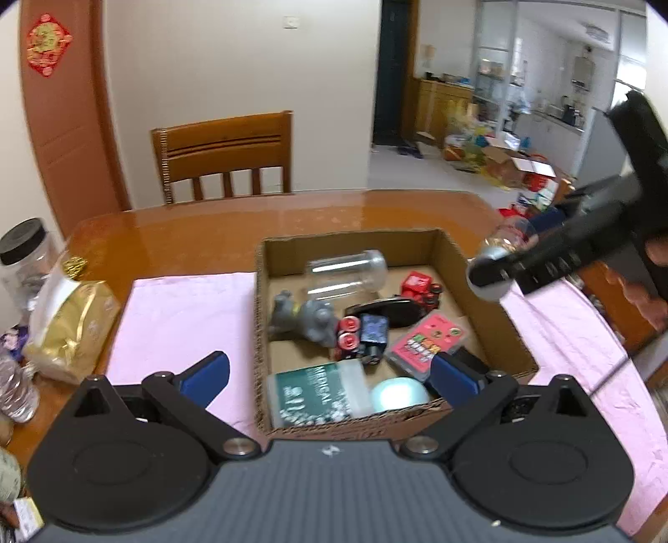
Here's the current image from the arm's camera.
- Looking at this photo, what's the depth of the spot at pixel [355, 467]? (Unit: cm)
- 5.4 cm
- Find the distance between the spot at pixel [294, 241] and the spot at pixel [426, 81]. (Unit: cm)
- 370.7 cm
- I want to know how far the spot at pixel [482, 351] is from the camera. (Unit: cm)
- 32.4 cm
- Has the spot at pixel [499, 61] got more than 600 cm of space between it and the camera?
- No
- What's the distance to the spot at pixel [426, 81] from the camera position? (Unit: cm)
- 301.9 cm
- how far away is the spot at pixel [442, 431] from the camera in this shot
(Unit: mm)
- 64 mm
